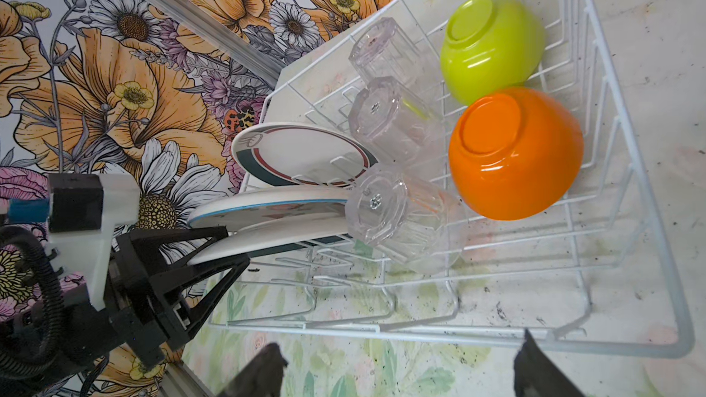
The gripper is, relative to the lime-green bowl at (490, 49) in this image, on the left.
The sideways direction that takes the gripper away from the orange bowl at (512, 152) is left.
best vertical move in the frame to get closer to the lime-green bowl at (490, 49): up
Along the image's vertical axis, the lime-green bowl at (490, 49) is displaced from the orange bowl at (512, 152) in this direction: up.
